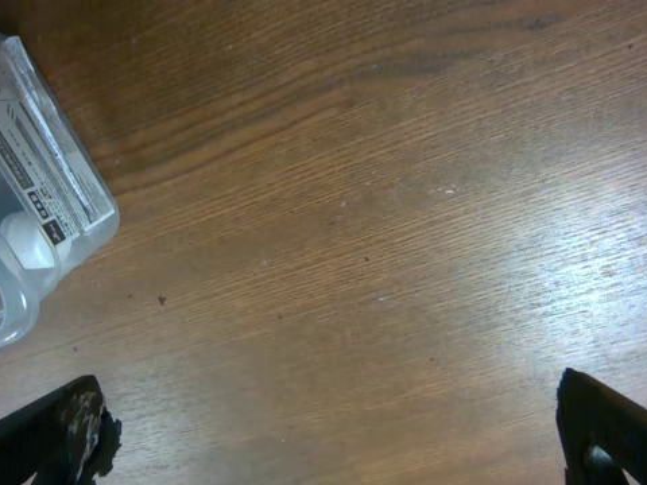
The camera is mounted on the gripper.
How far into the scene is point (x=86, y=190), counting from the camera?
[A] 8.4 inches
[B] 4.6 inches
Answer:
[A]
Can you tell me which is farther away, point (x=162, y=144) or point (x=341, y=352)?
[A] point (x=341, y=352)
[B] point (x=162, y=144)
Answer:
[A]
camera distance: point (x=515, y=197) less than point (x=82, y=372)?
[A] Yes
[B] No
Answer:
[A]
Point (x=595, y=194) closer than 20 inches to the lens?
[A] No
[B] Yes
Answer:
[B]
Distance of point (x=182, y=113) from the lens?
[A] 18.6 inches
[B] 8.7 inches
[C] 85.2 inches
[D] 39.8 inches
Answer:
[B]
